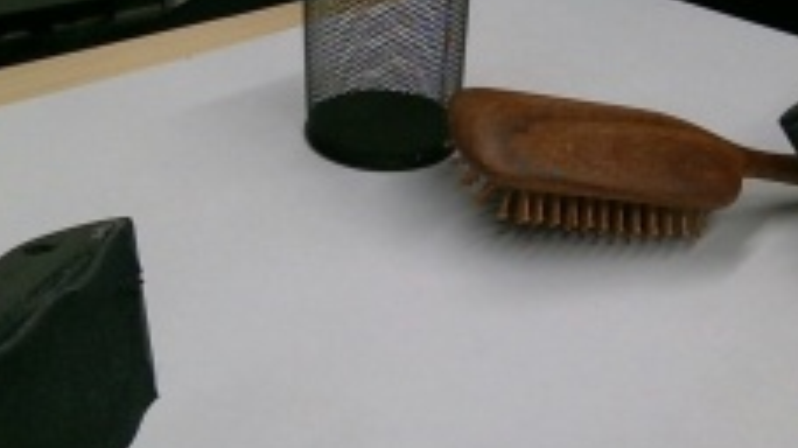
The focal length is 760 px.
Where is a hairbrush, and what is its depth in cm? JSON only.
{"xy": [593, 148], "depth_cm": 32.2}
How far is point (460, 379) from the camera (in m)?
0.266
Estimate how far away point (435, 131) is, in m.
0.379
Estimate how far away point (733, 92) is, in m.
0.504
